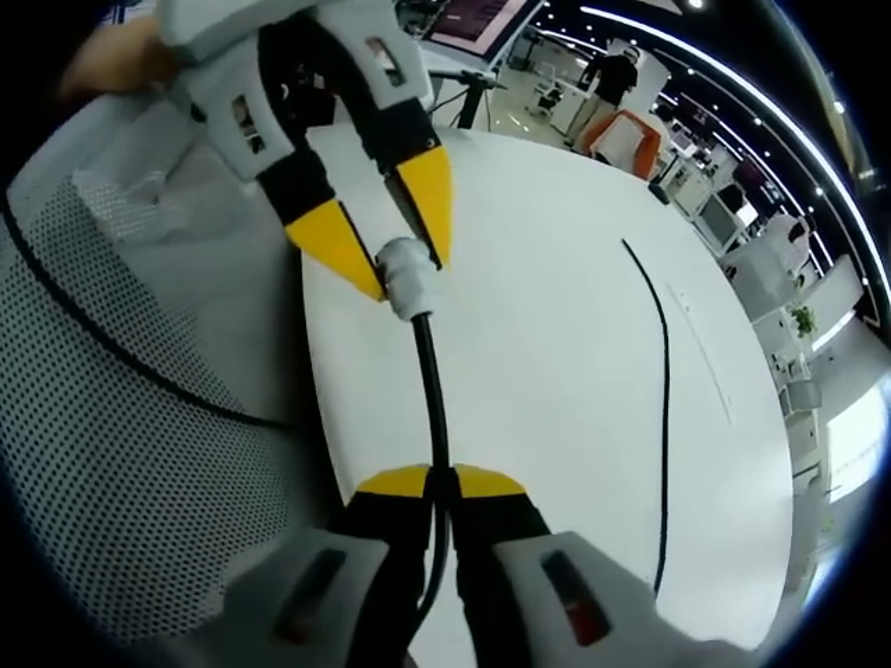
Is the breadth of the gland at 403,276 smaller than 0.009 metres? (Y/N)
N
